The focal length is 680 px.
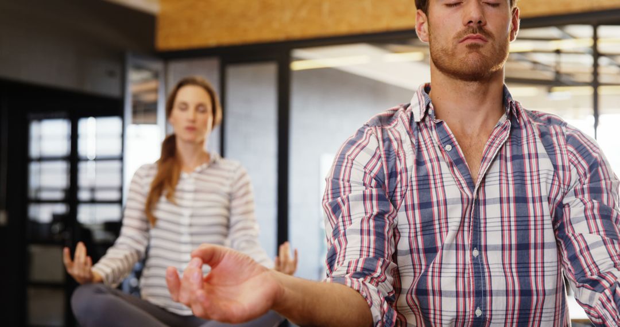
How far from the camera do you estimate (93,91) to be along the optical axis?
16.6 ft

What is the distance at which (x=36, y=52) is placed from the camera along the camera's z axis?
4570 mm

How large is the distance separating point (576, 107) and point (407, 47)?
1.22 meters

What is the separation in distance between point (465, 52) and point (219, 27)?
4.36m

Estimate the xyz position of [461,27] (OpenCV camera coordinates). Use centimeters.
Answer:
(30, -27, 133)

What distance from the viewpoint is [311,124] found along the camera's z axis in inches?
211

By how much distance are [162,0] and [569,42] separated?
3272 millimetres

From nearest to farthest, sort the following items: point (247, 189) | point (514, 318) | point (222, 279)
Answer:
point (222, 279) < point (514, 318) < point (247, 189)

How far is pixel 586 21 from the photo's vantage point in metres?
4.27

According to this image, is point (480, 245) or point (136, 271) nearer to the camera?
point (480, 245)

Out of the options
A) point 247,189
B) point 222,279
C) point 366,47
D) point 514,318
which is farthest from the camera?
point 366,47

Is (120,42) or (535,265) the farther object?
(120,42)

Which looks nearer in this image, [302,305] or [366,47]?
[302,305]

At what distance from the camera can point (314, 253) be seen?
532 centimetres

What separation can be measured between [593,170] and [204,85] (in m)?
1.88

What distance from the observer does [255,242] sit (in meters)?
2.54

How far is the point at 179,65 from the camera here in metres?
5.71

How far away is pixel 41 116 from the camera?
18.1 ft

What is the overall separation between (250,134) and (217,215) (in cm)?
277

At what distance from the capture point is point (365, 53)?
5.01 m

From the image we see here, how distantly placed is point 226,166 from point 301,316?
1795 mm

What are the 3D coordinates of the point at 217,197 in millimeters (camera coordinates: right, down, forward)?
(-355, 131, 2609)

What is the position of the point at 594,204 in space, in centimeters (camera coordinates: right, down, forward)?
(54, 8, 129)
